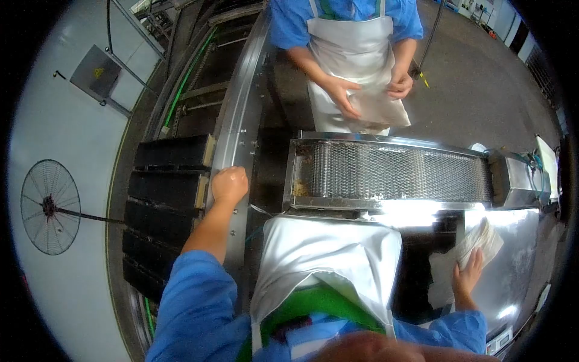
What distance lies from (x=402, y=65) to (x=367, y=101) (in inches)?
6.90

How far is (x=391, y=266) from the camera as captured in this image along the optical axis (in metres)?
0.466

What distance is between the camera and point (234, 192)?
0.419m

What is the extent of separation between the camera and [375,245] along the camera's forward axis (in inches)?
20.48

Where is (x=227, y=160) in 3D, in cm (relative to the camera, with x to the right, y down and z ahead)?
(-16.7, -5.5, 48.1)

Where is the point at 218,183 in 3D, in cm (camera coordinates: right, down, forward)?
(-16.1, 0.4, 40.4)

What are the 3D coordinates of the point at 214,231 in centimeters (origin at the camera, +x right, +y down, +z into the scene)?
(-15.1, 10.0, 34.3)

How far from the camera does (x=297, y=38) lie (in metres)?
0.459

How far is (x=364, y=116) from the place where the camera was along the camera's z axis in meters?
0.549

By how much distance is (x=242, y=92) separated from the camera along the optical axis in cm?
53.0

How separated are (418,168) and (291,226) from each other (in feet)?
1.437

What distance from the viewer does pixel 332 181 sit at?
475 mm

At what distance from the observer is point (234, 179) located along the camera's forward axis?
0.418m

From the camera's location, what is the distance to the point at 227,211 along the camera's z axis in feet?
1.278
